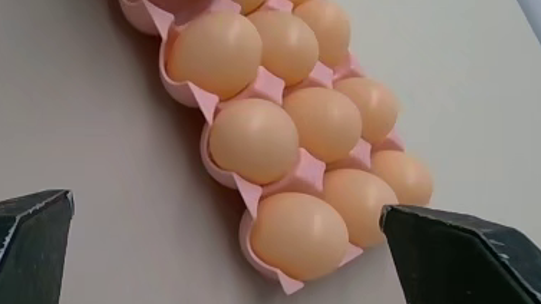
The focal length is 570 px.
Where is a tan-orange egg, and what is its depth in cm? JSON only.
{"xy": [217, 52], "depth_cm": 26.2}
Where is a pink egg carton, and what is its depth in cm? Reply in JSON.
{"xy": [160, 0], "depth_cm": 29.0}
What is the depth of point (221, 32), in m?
0.26
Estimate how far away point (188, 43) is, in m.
0.26
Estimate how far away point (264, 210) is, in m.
0.26
